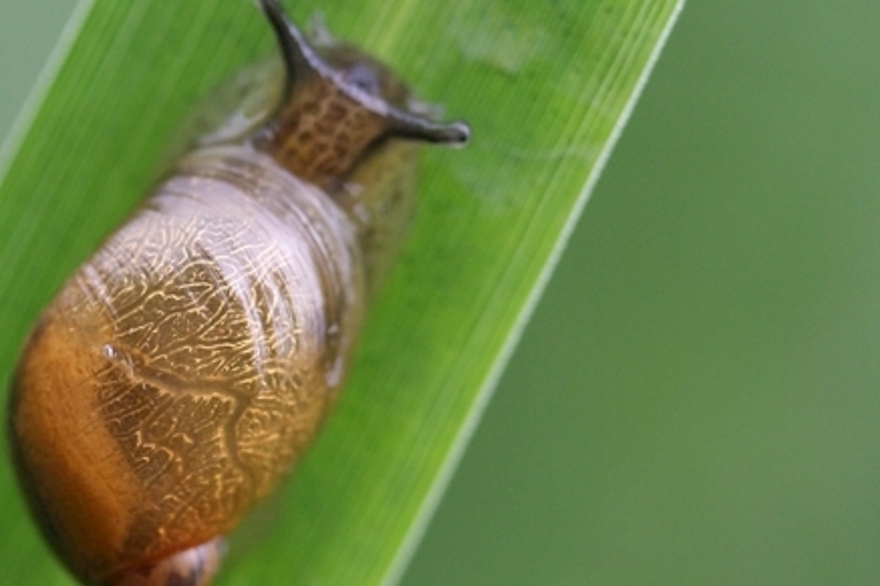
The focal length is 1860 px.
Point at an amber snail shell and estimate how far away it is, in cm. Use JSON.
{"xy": [214, 331], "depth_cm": 4.4}
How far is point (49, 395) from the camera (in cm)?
4.2
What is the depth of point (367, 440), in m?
0.043
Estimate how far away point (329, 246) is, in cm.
4.7
